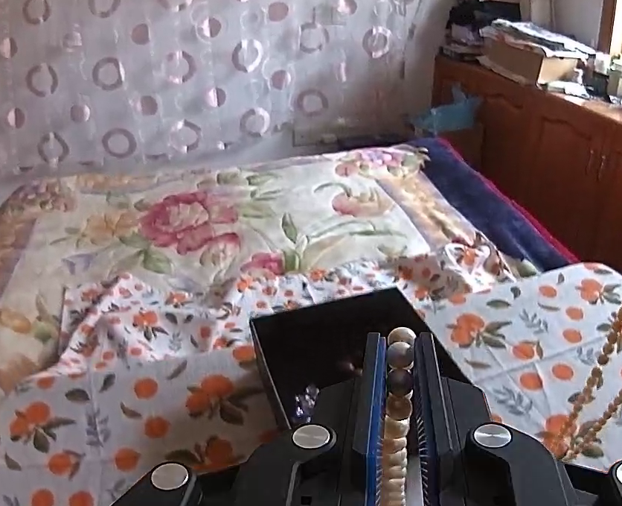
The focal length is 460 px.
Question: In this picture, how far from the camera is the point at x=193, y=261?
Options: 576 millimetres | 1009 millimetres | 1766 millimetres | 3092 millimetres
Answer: 1009 millimetres

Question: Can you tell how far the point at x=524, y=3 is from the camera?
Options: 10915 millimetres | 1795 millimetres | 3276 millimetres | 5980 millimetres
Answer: 1795 millimetres

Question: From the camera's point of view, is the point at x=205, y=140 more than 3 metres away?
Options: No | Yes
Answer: No

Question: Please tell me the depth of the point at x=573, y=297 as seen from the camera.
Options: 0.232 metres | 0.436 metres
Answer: 0.436 metres

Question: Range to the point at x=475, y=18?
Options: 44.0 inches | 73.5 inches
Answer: 73.5 inches

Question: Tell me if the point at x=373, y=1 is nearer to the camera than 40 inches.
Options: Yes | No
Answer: No

